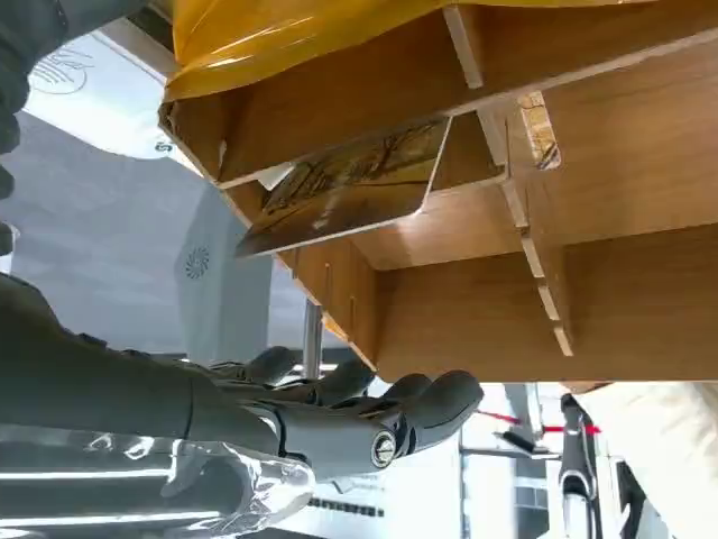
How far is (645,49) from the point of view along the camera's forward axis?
10.9cm

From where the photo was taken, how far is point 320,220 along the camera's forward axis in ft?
0.39

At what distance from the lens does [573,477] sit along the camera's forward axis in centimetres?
167.3

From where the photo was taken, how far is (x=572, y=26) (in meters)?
0.12

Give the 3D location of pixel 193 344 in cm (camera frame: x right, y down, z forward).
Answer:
(-43.3, 19.5, 124.7)

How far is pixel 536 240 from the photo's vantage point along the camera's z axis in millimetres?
170

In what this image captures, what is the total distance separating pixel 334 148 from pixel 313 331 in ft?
4.75

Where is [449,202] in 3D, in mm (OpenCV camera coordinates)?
(40, -30, 220)

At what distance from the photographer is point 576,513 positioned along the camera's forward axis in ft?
5.37

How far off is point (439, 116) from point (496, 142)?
0.064 ft

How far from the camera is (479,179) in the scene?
14.8cm

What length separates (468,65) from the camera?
12.5 cm

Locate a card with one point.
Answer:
(347, 185)
